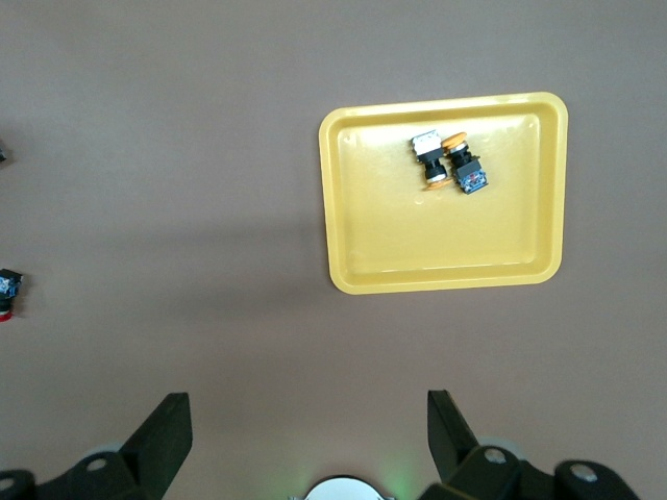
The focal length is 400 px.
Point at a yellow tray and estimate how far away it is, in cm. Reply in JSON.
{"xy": [399, 236], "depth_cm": 60.3}
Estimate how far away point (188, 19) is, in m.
0.547
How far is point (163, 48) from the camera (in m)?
0.558
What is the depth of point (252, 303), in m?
0.637
